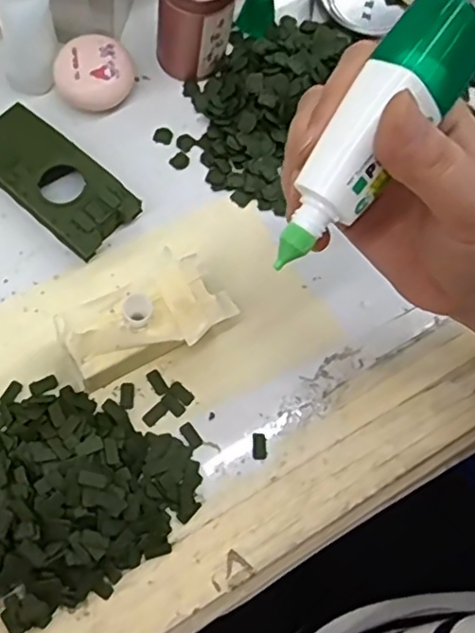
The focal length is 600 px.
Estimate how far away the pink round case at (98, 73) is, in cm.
37.3
